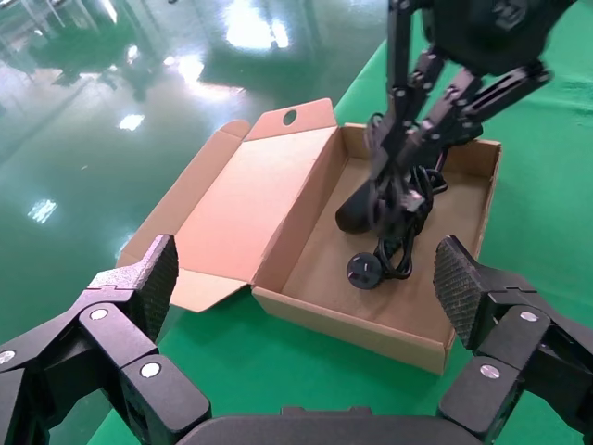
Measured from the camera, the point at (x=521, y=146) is 446 mm away.
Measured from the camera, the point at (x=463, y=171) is 441 mm away.
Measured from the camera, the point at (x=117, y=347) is 92 mm away.
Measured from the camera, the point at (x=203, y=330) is 410 mm away.
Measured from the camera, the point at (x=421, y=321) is 361 mm away.
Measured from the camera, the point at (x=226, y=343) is 396 mm away.
